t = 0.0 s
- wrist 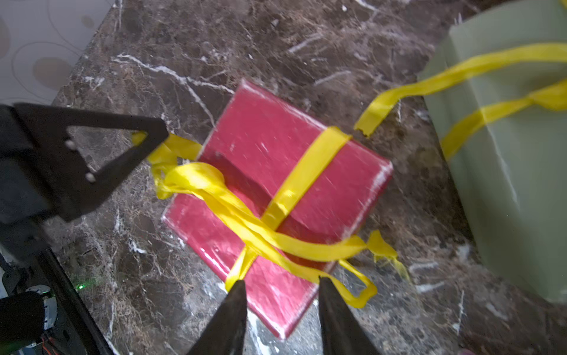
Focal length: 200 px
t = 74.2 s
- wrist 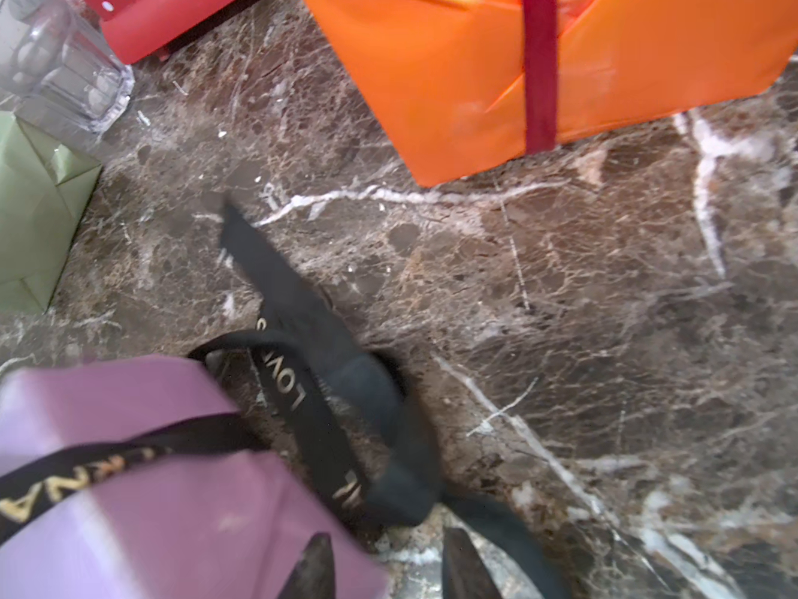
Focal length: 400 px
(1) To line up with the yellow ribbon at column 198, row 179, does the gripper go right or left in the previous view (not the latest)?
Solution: Left
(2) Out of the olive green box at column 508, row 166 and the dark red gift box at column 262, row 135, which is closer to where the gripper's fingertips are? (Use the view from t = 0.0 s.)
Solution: The dark red gift box
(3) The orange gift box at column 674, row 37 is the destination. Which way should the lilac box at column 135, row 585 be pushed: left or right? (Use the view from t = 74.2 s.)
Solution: Right
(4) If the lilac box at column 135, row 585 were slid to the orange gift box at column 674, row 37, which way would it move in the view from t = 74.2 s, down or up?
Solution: Up
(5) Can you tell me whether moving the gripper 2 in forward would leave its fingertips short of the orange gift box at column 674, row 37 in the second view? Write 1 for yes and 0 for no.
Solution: 1
